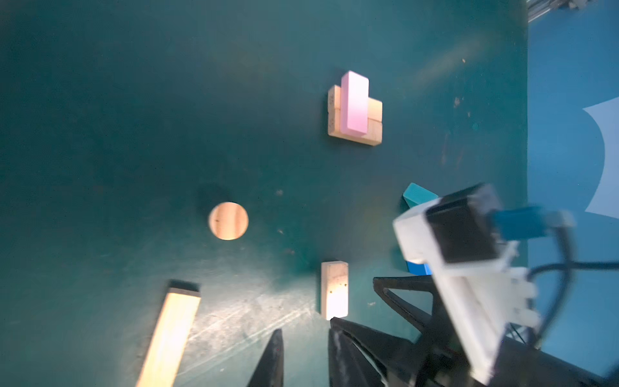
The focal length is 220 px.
Across the image, toward the pink bar, which way does the tan cylinder need to go? Left or right?
Right.
Answer up or down. In the frame, which way is the tan cylinder from the pink bar?
Down.
Estimate the width of the tan cylinder: is it below 20 millimeters? Reply YES or NO.
NO.
